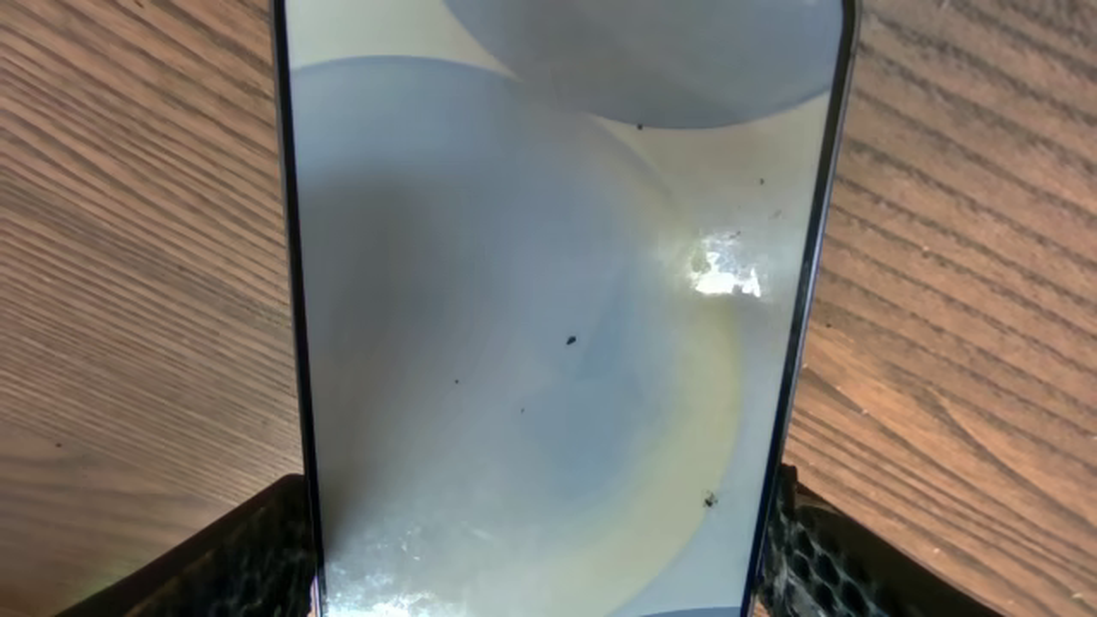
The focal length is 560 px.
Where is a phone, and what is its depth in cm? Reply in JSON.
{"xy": [557, 156], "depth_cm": 7.7}
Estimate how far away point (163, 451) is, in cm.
17.8
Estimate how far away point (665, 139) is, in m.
0.08
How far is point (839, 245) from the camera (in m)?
0.13
